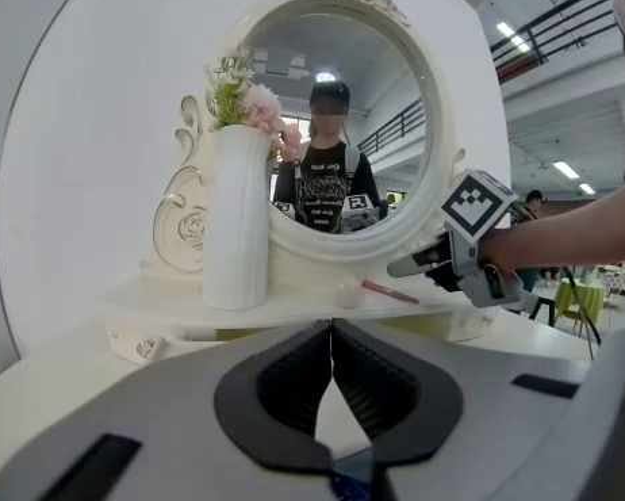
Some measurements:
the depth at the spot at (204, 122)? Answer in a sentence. The photo places the spot at (204, 122) at a depth of 28.2 cm.
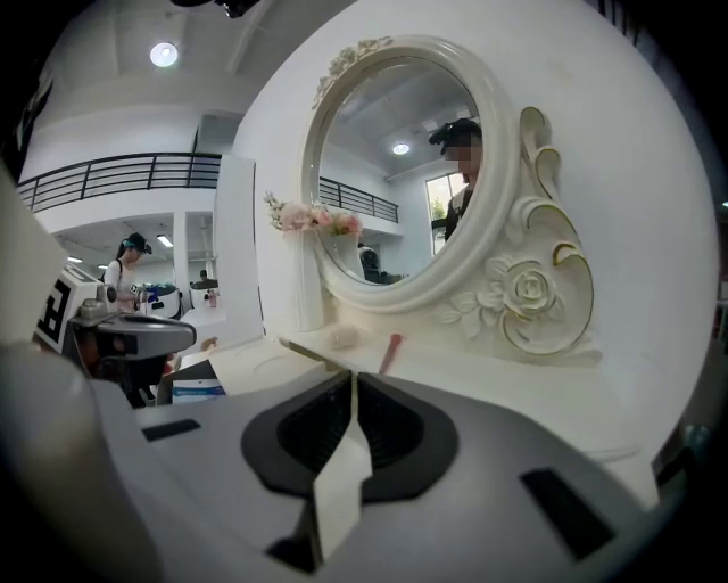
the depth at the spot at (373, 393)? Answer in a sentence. The photo places the spot at (373, 393) at a depth of 8.4 cm.
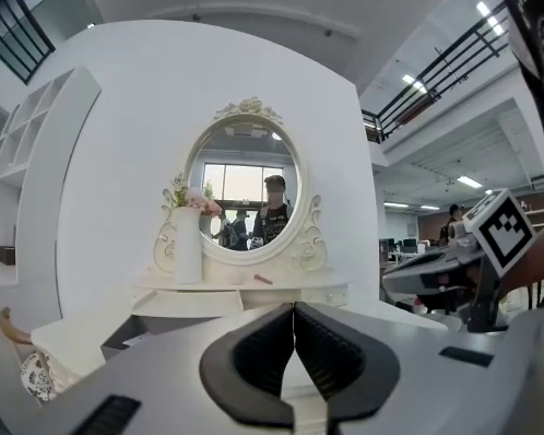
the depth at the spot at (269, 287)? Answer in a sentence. The photo places the spot at (269, 287) at a depth of 46.9 cm.
